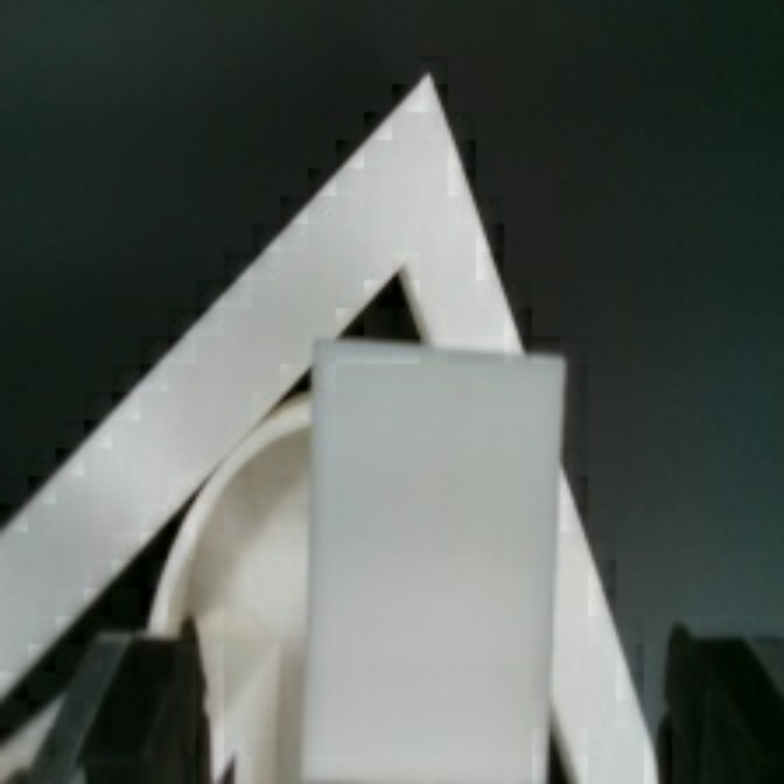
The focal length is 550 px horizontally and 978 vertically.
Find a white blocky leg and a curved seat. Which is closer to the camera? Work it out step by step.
White blocky leg: at (435, 561), depth ≈ 7.8 cm
Curved seat: at (239, 579), depth ≈ 16.5 cm
Compare the depths: 7.8 < 16.5
Closer to the camera: white blocky leg
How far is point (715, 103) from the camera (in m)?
0.182
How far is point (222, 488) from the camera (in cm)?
14.4
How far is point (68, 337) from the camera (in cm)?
16.7
